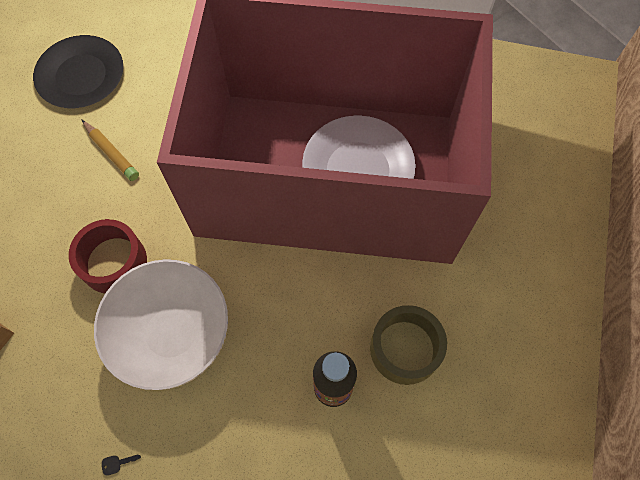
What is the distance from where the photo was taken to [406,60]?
0.86m

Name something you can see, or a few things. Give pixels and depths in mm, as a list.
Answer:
- plate (78, 71): 1012 mm
- key (116, 463): 781 mm

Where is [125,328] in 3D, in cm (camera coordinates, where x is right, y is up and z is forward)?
(-26.5, -12.1, 83.6)

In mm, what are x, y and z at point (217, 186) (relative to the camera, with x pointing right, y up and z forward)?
(-124, 65, 740)

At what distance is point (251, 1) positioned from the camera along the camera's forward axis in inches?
31.19

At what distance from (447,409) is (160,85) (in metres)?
0.67

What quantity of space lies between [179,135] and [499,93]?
1.781ft

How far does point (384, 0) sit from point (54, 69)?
1.45 m

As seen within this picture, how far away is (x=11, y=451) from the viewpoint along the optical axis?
79.0 centimetres

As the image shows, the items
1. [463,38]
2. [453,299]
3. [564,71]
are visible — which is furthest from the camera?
[564,71]

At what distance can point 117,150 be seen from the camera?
94.3cm

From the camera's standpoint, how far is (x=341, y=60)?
88.0 cm

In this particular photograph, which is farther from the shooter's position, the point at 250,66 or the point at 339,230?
the point at 250,66

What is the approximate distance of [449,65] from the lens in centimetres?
86.3

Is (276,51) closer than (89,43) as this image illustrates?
Yes

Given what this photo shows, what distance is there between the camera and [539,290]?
2.859 ft

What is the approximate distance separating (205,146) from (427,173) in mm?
336

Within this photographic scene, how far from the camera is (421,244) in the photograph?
2.732 ft
